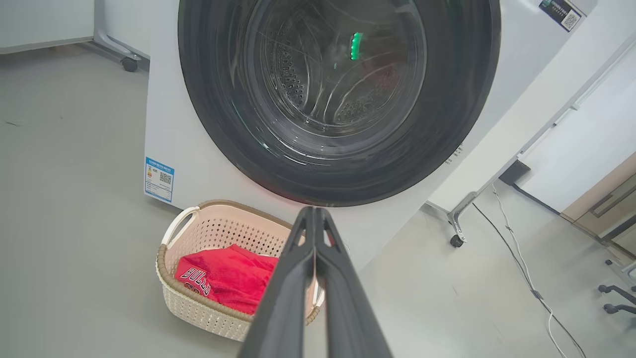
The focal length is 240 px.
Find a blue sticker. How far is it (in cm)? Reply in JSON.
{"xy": [160, 173], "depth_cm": 48.9}
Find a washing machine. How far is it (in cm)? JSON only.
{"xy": [328, 100], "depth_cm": 44.7}
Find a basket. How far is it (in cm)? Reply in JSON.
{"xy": [224, 224], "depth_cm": 48.6}
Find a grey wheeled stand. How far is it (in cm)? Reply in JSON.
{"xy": [100, 38], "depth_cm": 83.6}
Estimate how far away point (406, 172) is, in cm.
40.9
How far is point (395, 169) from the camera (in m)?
0.416
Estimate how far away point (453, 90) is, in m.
0.362
